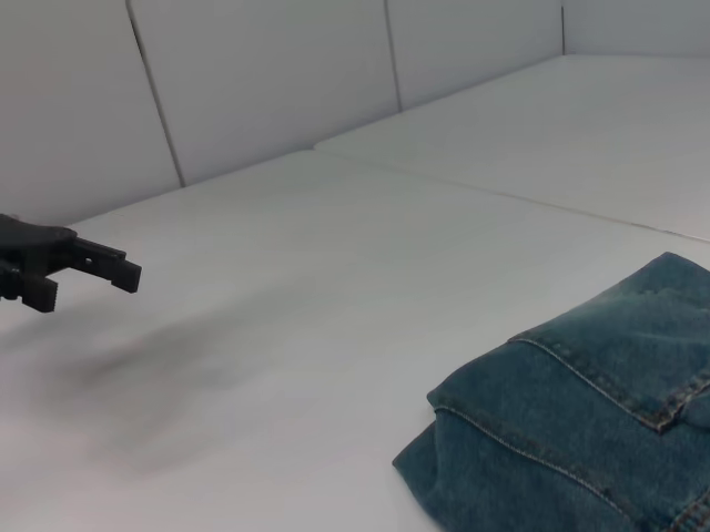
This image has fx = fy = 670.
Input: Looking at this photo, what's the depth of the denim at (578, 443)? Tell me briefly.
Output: Roughly 12.0 inches from the viewpoint.
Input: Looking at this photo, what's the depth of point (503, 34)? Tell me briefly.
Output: Roughly 45.9 inches from the viewpoint.
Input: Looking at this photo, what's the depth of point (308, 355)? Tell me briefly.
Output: Roughly 18.8 inches from the viewpoint.
